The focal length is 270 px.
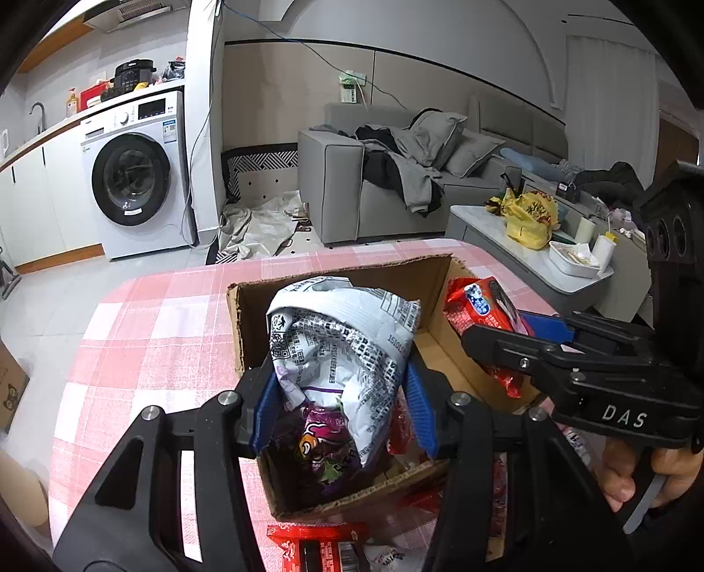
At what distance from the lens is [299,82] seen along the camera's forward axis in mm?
1599

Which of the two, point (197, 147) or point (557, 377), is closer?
point (557, 377)

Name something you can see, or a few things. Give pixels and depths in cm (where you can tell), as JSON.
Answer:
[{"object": "grey sofa", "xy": [383, 209], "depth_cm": 141.6}, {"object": "low side table", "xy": [512, 245], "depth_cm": 83.1}, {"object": "open cardboard box", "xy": [247, 326]}, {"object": "Oreo pack", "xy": [480, 304], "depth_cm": 14.8}, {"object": "purple snack packet", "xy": [320, 444]}, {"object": "washing machine", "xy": [132, 176], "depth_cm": 105.0}]

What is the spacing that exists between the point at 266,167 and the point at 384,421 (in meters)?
2.07

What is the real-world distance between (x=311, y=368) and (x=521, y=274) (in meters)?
0.86

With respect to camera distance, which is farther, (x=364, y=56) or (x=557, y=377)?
(x=364, y=56)

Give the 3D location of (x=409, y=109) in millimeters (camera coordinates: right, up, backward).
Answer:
(546, 1447, -1965)

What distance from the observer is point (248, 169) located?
1.82 m

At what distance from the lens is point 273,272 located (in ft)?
1.32

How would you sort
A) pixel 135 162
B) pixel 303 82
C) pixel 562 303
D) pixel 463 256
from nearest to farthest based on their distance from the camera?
pixel 463 256 < pixel 562 303 < pixel 135 162 < pixel 303 82

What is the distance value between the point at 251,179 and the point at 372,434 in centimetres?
208.1

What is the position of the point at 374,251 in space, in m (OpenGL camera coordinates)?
(0.048, 0.046, -0.463)

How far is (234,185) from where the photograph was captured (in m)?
1.84

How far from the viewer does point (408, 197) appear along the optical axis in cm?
135.4

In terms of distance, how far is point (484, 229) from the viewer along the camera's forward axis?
3.020ft

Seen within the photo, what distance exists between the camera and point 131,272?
1.15m

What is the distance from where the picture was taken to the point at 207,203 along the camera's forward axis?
4.371ft

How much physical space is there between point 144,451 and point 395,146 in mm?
1796
